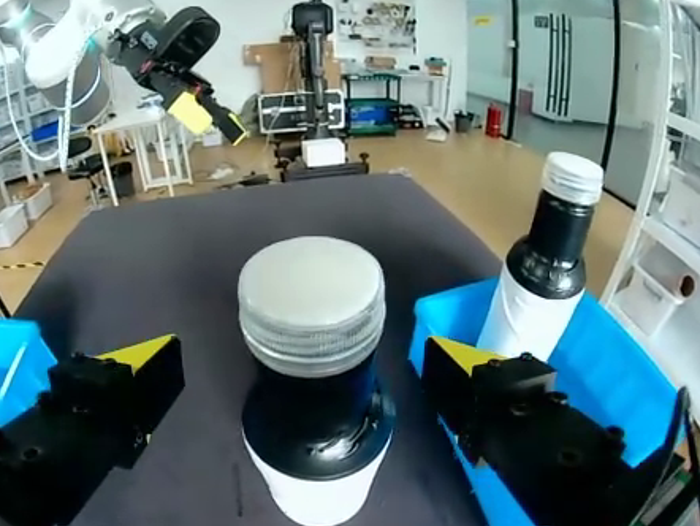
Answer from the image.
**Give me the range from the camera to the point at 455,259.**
0.44 meters

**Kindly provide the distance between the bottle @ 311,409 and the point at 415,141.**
3.75 meters

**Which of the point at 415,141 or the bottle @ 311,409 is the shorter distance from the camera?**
The bottle @ 311,409

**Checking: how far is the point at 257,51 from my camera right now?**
3.16 meters

